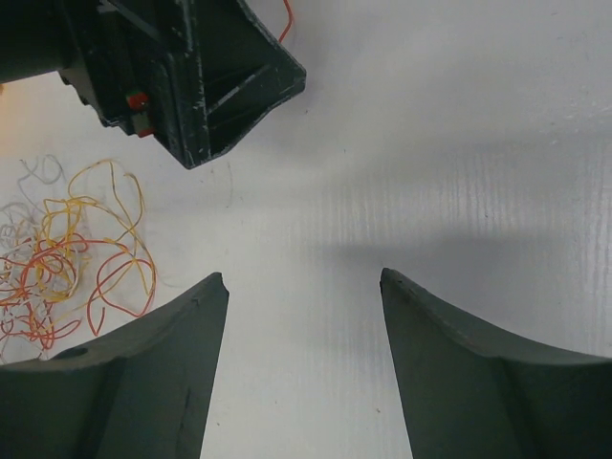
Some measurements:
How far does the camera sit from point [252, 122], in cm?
19 cm
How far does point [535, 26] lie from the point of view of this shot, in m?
0.18 m
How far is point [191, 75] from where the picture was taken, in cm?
13 cm
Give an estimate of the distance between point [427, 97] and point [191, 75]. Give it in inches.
5 in
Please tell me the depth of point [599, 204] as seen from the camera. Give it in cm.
16 cm
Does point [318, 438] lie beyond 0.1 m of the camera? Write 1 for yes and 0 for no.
1
